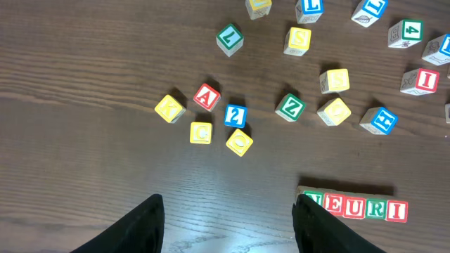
Grasp planning: width of the green-edged cube at x=291, y=106? Roughly is fine. Answer: It measures about 3 cm.
how wide is the yellow-faced cube at x=240, y=141, more than 6 cm? (yes/no) Answer: no
How far away from the viewer does the green-edged cube at x=291, y=106 sit? Roughly is fine. Answer: Looks like 33 cm.
